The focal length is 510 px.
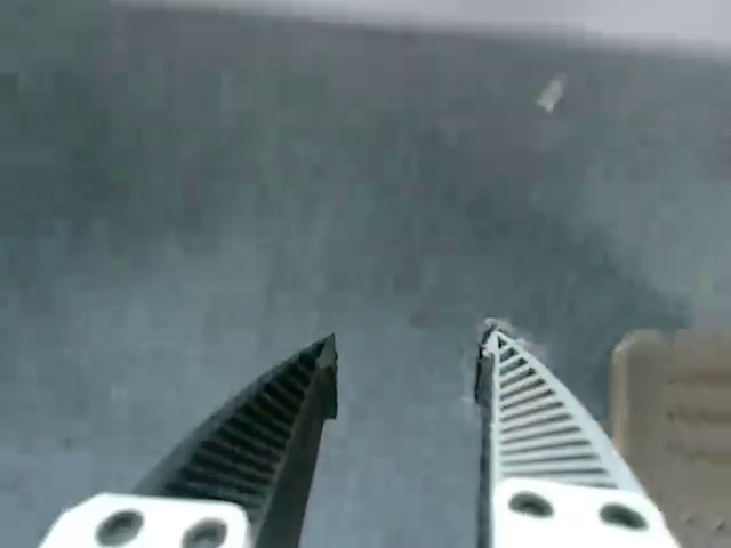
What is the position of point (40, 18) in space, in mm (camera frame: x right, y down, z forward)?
(-216, -169, 342)

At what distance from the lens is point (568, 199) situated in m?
0.311

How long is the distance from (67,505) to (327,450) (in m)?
0.136

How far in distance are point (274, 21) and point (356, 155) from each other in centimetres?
11.1

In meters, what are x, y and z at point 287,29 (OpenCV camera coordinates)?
(-0.051, -0.160, 0.339)

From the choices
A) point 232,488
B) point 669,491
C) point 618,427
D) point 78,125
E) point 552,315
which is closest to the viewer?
point 232,488

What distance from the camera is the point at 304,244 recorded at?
0.302m

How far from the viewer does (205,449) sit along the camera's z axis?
0.092 meters

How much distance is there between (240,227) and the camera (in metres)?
0.304

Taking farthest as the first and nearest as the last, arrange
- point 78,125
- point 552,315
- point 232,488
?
point 78,125
point 552,315
point 232,488

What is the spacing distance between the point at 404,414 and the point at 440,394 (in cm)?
2.2

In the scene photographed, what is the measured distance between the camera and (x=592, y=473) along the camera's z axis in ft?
0.275

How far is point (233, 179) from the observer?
31.2 centimetres

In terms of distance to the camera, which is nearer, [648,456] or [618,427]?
[648,456]

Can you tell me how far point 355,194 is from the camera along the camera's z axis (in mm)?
311

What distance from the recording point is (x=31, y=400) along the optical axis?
279mm

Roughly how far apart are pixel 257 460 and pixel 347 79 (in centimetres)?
28.6

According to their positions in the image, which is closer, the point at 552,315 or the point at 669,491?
the point at 669,491

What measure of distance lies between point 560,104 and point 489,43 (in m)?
0.061

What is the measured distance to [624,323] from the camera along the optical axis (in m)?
0.292

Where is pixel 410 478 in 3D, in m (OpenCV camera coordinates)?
(0.024, 0.108, 0.271)

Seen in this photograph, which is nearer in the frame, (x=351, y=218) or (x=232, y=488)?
(x=232, y=488)

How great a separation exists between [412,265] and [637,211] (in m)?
0.139
